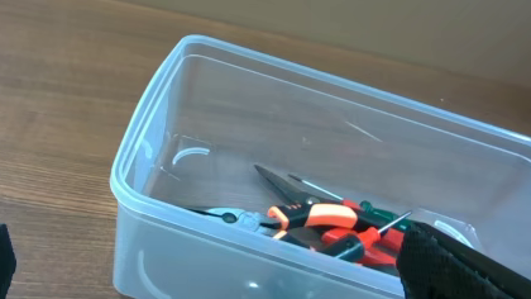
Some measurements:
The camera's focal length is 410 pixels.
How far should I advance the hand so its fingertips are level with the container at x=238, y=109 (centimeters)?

25.5cm

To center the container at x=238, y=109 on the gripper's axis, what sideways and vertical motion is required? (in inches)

right 1.0in, down 3.9in

